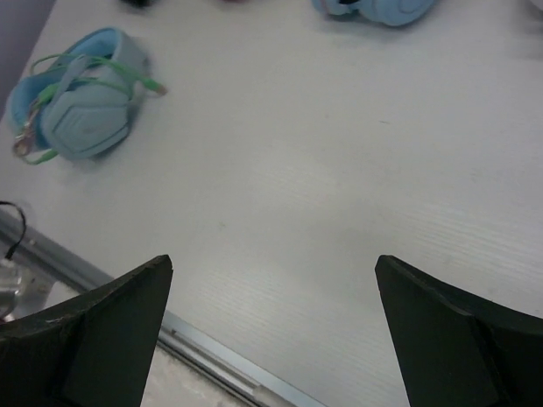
1. The spot at pixel (412, 373) or the spot at pixel (52, 157): which one is farther away from the camera?
The spot at pixel (52, 157)
2. Estimate depth: the spot at pixel (29, 182). Round it. Spell it out.
Fifty-seven centimetres
3. the spot at pixel (329, 88) further from lens than the spot at pixel (103, 253)
(Y/N)
N
4. Estimate depth: the spot at pixel (354, 249). Round it. Spell it out.
Thirty-three centimetres
5. How much distance separates the camera from the spot at pixel (241, 304)? Round it. Spell it out.
Thirty-six centimetres
6. How far is it from the spot at pixel (103, 253) over to the spot at pixel (241, 304)? Round it. Spell it out.
Twenty-two centimetres
